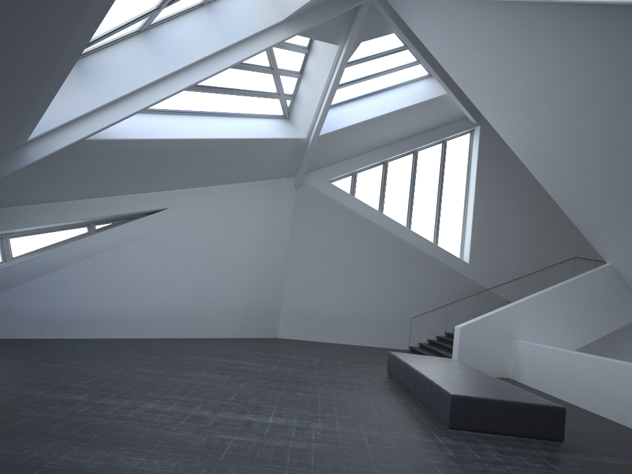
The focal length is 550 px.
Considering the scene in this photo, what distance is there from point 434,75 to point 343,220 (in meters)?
6.17

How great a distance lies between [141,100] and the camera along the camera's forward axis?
11.8m

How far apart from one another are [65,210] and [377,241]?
38.9 feet

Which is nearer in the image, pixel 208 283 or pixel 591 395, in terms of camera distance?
pixel 591 395

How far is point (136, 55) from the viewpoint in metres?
11.5

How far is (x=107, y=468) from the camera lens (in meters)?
4.55

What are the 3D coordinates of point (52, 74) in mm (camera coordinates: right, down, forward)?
(-3014, -1857, 6251)

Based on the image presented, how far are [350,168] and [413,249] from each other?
13.3 feet

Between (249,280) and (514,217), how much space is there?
1187 cm

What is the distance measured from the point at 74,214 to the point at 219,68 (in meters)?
4.92

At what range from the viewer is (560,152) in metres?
13.0

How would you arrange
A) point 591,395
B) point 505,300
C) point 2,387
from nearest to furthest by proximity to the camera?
point 2,387, point 591,395, point 505,300

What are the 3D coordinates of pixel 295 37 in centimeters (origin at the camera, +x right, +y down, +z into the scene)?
(-58, -582, 1596)

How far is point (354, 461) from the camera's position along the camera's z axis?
18.2 ft

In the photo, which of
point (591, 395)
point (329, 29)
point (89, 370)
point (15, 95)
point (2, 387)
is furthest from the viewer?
point (329, 29)

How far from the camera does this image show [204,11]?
12.2 m

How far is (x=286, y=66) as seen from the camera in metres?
16.7

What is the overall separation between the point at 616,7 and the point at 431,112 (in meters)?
14.1

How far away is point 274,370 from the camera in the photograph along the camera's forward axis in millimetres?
11539

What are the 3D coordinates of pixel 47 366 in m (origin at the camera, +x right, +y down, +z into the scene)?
(-4.36, 2.11, 8.87)

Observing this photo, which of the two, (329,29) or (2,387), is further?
(329,29)

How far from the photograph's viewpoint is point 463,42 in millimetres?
12515

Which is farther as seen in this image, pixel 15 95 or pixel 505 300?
pixel 505 300
